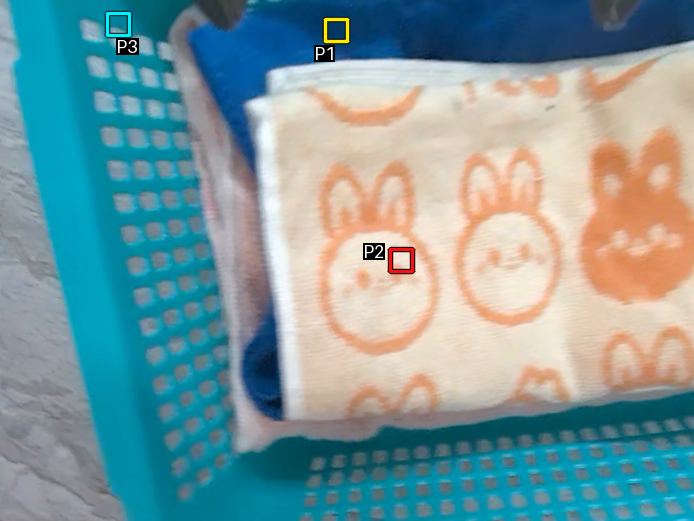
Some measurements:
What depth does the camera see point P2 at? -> 24.0 cm.
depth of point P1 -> 25.5 cm.
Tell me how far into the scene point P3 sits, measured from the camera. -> 24.5 cm.
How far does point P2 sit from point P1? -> 8.7 cm.
